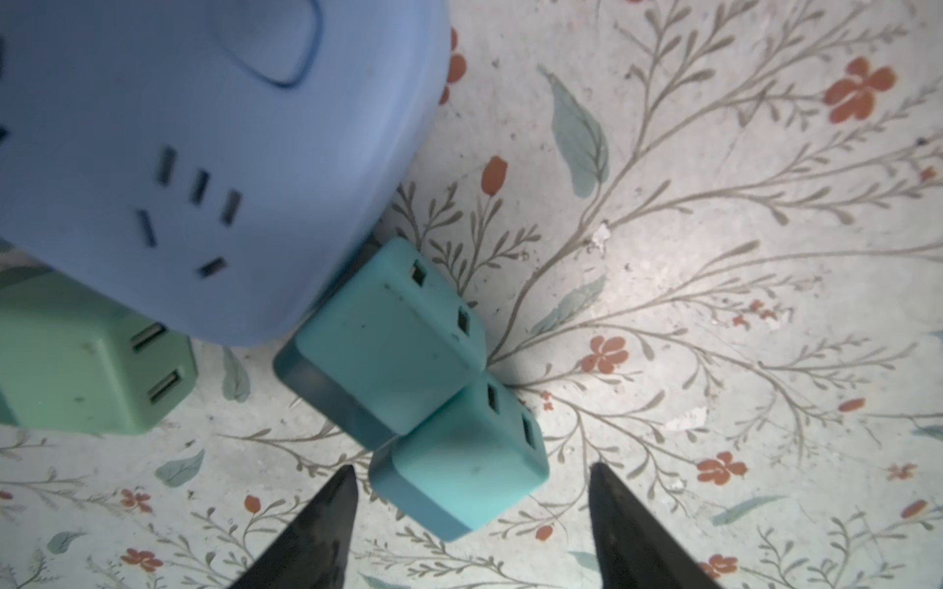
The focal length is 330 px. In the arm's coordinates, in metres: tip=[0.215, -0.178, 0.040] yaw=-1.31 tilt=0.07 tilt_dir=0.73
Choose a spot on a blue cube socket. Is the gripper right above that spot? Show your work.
Blue cube socket: pixel (453, 473)
Where the gripper would land: (469, 469)
Error right in the image ~ -0.005 m
Error up in the image ~ -0.002 m
Image right, in the arm's axes = (cos(yaw), sin(yaw)) = (cos(-1.31), sin(-1.31)) = (0.258, -0.966)
Image up, in the arm's axes = (-sin(yaw), cos(yaw)) = (0.966, 0.258)
Move = error right * image right + error up * image up = -0.005 * (0.258, -0.966) + (-0.002) * (0.966, 0.258) = (-0.003, 0.004) m
Goal = tip + move = (0.215, -0.178) + (-0.003, 0.004) = (0.212, -0.174) m
Length of the move = sqrt((-0.003)**2 + 0.004**2) = 0.005 m
Lined up (within 0.02 m)? 0.005 < 0.02, so yes
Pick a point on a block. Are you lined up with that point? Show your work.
Block: pixel (96, 369)
Where the gripper would land: (469, 469)
Error right in the image ~ -0.100 m
Error up in the image ~ 0.031 m
Image right, in the arm's axes = (cos(yaw), sin(yaw)) = (cos(-1.31), sin(-1.31)) = (0.258, -0.966)
Image up, in the arm's axes = (-sin(yaw), cos(yaw)) = (0.966, 0.258)
Move = error right * image right + error up * image up = -0.100 * (0.258, -0.966) + 0.031 * (0.966, 0.258) = (0.004, 0.105) m
Goal = tip + move = (0.215, -0.178) + (0.004, 0.105) = (0.219, -0.073) m
Length of the move = sqrt(0.004**2 + 0.105**2) = 0.105 m
Lined up (within 0.02 m)? 0.105 >= 0.02, so no
